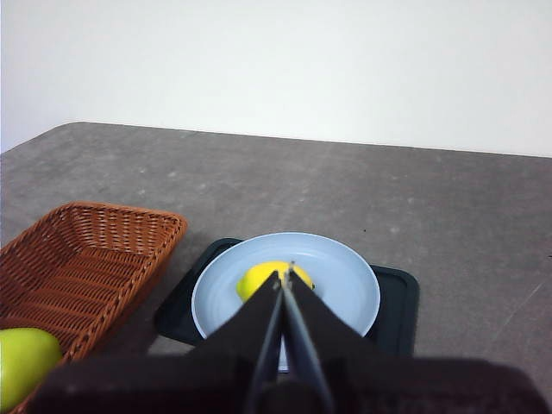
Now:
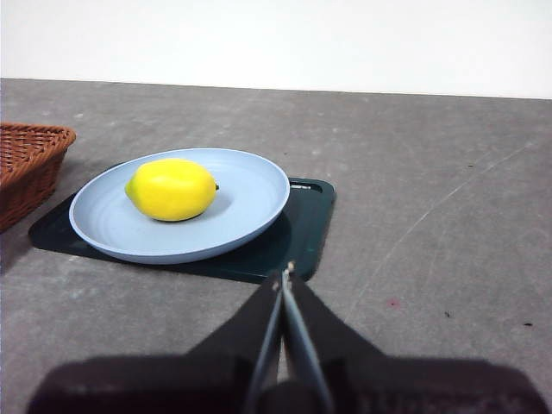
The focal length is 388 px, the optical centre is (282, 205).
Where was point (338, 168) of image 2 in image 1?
[418, 252]
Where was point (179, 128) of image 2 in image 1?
[262, 192]
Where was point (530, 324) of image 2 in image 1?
out of view
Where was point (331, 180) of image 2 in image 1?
[413, 269]
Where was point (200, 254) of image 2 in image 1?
hidden
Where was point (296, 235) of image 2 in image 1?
[386, 339]
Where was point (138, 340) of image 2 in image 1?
out of view
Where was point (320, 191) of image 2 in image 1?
[404, 286]
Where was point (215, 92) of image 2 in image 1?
[289, 146]
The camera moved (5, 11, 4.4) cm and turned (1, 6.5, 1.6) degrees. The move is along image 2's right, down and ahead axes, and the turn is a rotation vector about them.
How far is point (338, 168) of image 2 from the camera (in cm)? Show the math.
In image 1: (418, 252)
Lens distortion: small
Without the rotation = (418, 252) rotated by (-1, -6.5, -1.6) degrees = (372, 254)
Parallax in y = 254 - 168 = 86 px
Pixels from centre = 254 - 205 = 49 px
Depth = (focal length * move down - pixels from centre * move ahead) / parallax = (388 * 11 - 49 * 4.4) / 86 = (4268 - 215.6) / 86 = 4052.4 / 86 = 47.1 cm
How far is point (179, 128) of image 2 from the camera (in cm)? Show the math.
In image 1: (262, 192)
Lens distortion: small
Without the rotation = (262, 192) rotated by (-1, -6.5, -1.6) degrees = (217, 200)
Parallax in y = 200 - 128 = 72 px
Pixels from centre = 200 - 205 = -5 px
Depth = (focal length * move down - pixels from centre * move ahead) / parallax = (388 * 11 - (-5) * 4.4) / 72 = (4268 - (-22)) / 72 = 4290 / 72 = 59.6 cm
